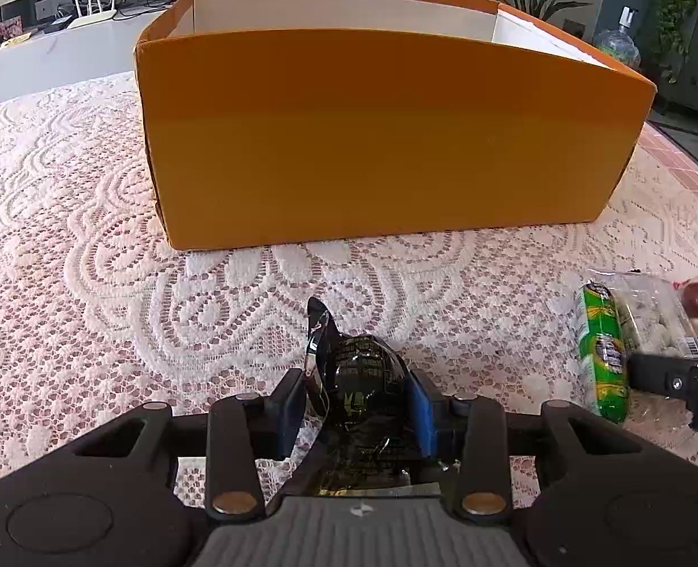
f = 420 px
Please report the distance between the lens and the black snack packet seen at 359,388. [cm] 13.2 centimetres
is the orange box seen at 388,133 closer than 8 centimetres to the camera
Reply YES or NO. NO
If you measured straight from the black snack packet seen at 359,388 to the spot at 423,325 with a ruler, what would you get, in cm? 7.9 centimetres
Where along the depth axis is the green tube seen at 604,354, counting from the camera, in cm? 17.0 centimetres
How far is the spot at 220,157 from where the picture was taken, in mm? 184 millimetres
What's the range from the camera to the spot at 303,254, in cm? 23.0 centimetres
